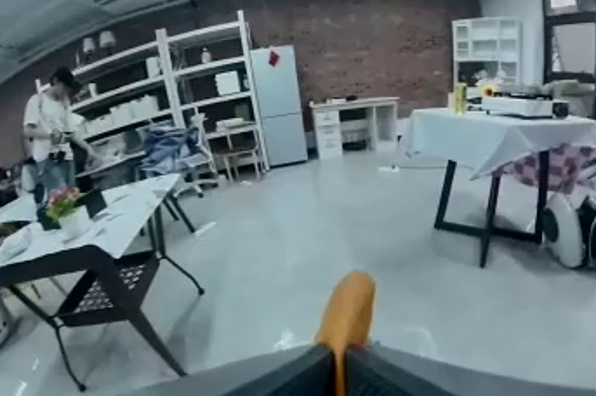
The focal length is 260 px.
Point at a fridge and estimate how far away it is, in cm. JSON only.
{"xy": [278, 110], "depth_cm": 321.3}
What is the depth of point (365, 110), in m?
3.878
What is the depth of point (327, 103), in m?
3.507
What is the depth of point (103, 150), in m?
2.698
